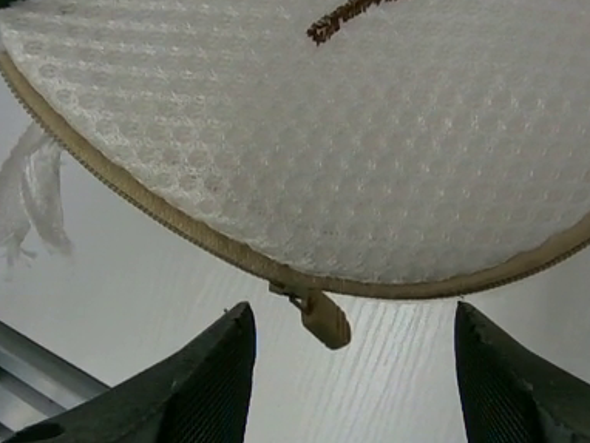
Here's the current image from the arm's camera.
Is point x=552, y=440 farther from the camera than point x=583, y=45, or is it the other way around? Point x=583, y=45
Is point x=579, y=392 farther from the camera than point x=158, y=121, or is it the other way around? Point x=158, y=121
Is point x=362, y=10 farther from the camera than point x=186, y=315, or is it the other way around? Point x=186, y=315
the depth at point x=209, y=138? Measure in cm. Around 11.6 centimeters
Please determine how far apart point x=362, y=10 and point x=583, y=45 are. Measure in cm. Around 4.3 centimeters
What is the direct line distance between point x=186, y=315 and point x=552, y=440? Measure in cm. Around 24.6 centimeters
need distance point x=579, y=392 to point x=158, y=121
Measure in cm. Around 8.7 centimeters
